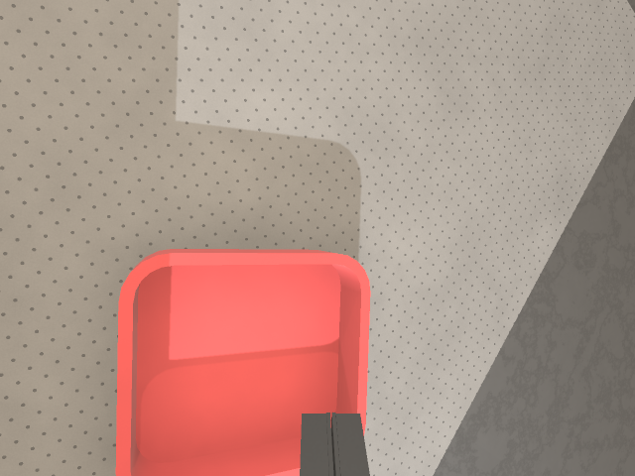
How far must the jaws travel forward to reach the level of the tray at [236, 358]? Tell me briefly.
Roughly 121mm ahead of the tips.
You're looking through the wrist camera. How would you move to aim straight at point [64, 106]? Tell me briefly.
Needs 136mm to the left and 79mm up to point at point [64, 106].
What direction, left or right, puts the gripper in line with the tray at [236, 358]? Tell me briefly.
I'm going with left.
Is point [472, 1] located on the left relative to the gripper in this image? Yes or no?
no
